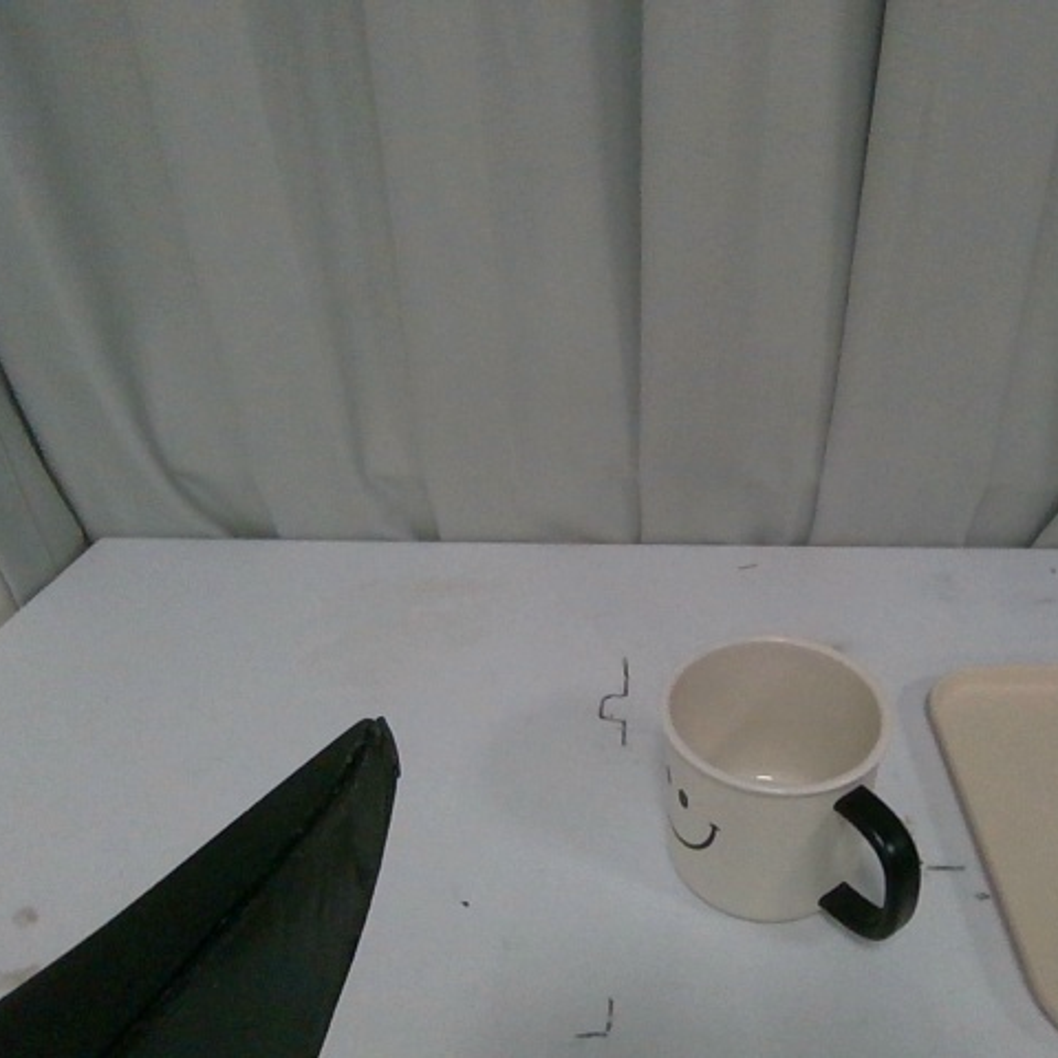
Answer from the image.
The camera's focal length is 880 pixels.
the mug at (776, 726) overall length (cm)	11.6
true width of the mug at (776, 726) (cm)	7.8
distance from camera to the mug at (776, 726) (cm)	41.5
